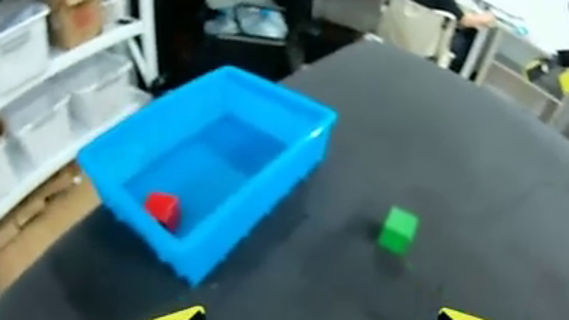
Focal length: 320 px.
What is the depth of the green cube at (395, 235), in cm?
32.7
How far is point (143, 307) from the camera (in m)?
0.23
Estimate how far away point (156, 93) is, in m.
1.27
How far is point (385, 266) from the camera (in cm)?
30.4
